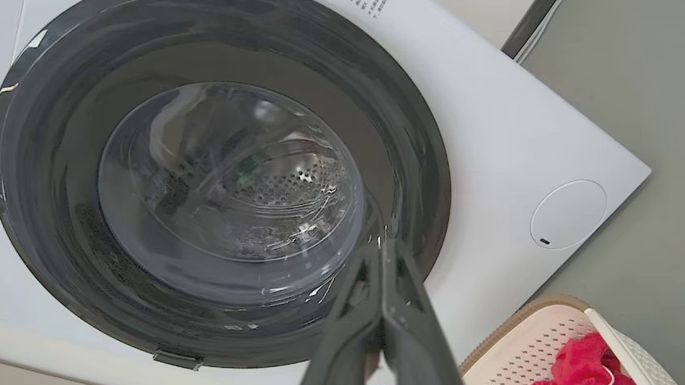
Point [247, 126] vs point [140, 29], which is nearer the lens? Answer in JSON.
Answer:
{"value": "point [140, 29]"}
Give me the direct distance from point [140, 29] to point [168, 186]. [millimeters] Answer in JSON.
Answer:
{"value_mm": 187}
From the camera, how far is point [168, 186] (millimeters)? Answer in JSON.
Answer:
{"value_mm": 477}
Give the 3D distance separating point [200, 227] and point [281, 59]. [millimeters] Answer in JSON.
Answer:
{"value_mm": 251}
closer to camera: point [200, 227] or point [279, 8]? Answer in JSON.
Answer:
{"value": "point [279, 8]"}
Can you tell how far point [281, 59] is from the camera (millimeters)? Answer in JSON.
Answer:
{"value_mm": 366}
